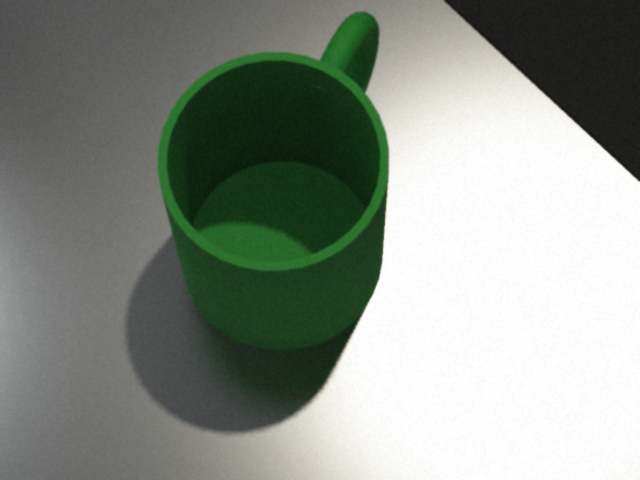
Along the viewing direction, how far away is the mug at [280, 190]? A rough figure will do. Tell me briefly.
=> 74cm or so.
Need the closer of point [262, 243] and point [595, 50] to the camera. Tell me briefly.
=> The closer one is point [262, 243].
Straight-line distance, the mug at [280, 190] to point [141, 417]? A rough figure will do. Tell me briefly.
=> Estimated: 10cm.
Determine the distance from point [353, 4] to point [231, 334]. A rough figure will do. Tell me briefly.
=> About 14cm.
